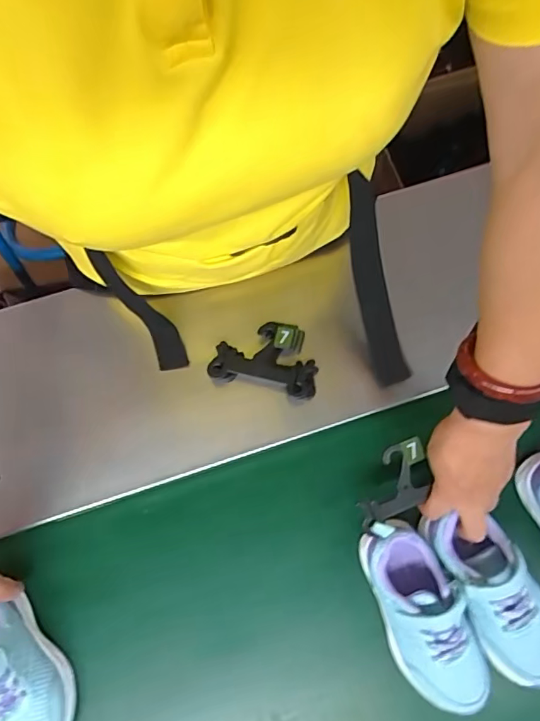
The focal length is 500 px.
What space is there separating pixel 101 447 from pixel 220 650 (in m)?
0.302

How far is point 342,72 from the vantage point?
0.217 m

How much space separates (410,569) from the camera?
1.567ft

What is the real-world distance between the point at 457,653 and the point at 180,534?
0.270 meters

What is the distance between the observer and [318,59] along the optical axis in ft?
0.691

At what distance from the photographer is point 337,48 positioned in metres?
0.211

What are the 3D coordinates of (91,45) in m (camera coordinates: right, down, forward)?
(-0.067, -0.117, 0.185)

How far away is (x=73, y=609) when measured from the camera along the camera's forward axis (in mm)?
477

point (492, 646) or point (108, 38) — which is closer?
point (108, 38)

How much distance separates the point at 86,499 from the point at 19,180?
48.4cm

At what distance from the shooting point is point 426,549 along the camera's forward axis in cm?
45.8

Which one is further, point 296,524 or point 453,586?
point 296,524

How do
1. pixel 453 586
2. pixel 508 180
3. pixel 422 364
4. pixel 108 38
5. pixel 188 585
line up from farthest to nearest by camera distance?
1. pixel 422 364
2. pixel 188 585
3. pixel 453 586
4. pixel 508 180
5. pixel 108 38

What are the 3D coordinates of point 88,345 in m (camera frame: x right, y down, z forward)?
(-0.245, -0.020, 0.668)

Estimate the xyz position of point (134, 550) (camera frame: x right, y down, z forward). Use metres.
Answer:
(-0.133, 0.186, 0.486)

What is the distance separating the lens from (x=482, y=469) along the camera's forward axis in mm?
411

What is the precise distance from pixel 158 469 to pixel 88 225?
45.5cm

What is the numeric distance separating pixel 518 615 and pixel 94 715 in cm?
38.8

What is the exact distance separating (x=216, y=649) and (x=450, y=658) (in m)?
0.206

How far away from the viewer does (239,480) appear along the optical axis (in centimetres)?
50.5

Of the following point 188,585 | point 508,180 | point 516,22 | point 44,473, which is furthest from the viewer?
point 44,473

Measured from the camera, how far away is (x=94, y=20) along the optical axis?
179 millimetres

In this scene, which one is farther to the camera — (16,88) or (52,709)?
(52,709)
